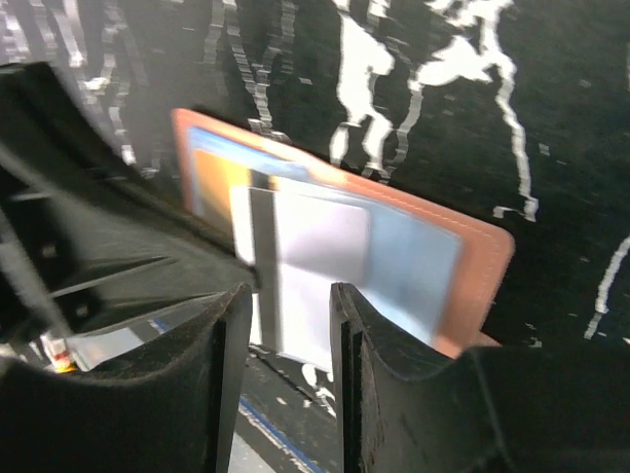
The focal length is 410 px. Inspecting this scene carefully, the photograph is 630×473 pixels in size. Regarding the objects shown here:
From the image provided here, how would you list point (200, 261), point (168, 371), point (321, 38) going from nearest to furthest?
1. point (168, 371)
2. point (321, 38)
3. point (200, 261)

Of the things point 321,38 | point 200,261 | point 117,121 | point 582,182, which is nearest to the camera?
point 582,182

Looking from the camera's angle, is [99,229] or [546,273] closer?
[546,273]

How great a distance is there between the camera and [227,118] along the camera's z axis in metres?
0.180

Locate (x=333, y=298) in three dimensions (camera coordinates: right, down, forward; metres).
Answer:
(0.007, 0.023, 0.149)

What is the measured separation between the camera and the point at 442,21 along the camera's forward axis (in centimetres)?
10.7

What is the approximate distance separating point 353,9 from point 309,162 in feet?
0.172

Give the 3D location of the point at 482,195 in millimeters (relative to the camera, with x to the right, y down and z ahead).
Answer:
(49, -12, 120)

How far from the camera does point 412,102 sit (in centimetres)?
12.2

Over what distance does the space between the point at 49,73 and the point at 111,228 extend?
65 millimetres

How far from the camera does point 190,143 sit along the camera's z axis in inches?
7.43

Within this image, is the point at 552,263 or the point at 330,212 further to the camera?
the point at 330,212

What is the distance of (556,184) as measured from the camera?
0.106 meters

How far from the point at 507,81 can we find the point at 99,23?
0.215m

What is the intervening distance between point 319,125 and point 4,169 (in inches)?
4.27

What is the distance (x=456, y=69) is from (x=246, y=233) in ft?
0.330

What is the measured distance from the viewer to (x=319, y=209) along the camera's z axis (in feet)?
0.499

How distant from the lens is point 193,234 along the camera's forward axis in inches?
6.46

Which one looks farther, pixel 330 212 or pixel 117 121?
pixel 117 121

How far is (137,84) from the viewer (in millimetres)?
217

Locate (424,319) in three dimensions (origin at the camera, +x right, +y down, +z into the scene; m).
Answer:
(0.039, 0.029, 0.143)

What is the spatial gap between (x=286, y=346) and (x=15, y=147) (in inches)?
5.22

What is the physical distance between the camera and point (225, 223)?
19.4cm
